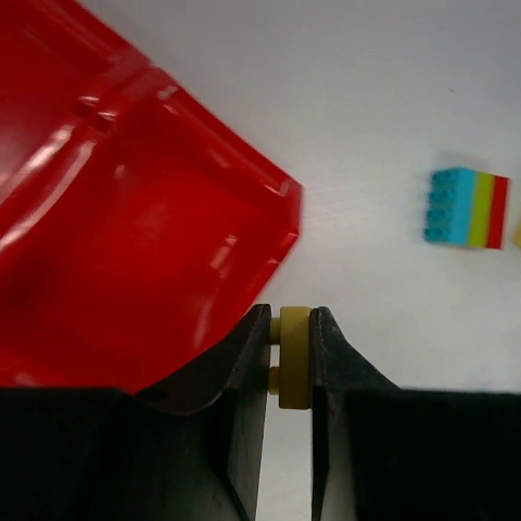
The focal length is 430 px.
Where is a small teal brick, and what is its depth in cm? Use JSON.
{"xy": [448, 217], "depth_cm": 34.7}
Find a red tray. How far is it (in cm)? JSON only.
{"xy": [125, 227], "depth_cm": 27.7}
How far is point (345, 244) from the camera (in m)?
0.344
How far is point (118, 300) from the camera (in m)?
0.279
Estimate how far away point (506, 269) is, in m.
0.414
